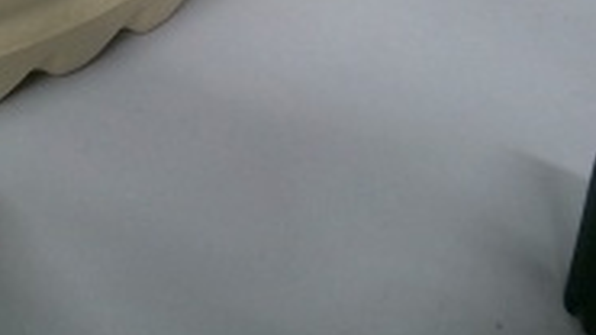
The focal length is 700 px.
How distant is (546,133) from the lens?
0.122 meters

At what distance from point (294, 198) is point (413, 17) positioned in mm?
41

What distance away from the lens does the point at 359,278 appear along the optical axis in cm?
10.8

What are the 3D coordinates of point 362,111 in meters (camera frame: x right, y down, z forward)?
(0.010, -0.009, 0.119)

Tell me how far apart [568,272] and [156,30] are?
7.5 centimetres

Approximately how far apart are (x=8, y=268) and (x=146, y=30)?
0.152 feet

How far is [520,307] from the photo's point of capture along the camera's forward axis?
4.33 inches

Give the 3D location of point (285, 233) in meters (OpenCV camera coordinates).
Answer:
(-0.002, 0.010, 0.109)

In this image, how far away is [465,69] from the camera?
0.125 metres

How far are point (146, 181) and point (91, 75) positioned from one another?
0.072 feet

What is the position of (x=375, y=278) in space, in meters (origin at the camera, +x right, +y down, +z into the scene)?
(0.011, 0.016, 0.108)

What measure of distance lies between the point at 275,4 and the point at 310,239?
0.044m

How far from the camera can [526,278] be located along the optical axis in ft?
0.367

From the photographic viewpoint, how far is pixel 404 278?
10.9 cm

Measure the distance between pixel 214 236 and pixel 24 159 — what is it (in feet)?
0.108

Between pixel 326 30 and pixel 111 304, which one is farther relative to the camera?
pixel 326 30

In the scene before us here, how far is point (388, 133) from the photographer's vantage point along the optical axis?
0.118m

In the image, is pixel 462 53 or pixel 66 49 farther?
pixel 462 53

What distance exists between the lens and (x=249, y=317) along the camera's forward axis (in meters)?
0.103

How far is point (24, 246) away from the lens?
10.2 cm
